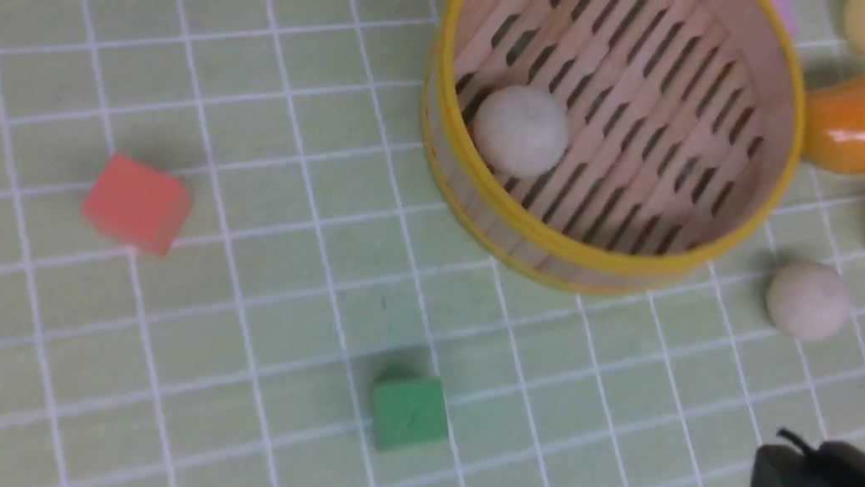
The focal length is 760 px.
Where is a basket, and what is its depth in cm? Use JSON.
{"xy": [673, 76], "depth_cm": 49.0}
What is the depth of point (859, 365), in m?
0.52
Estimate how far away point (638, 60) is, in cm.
48.5
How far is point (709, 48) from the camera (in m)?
0.49
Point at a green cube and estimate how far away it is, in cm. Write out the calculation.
Location: (409, 400)
Opposite edges: (373, 417), (445, 409)
Size in pixels = √((445 - 373)² + (417 - 409)²) = 72 px
Actual size ≈ 3.8 cm
Distance from the camera = focal length × actual size / size in pixels = 760 × 3.8 / 72 = 40.1 cm
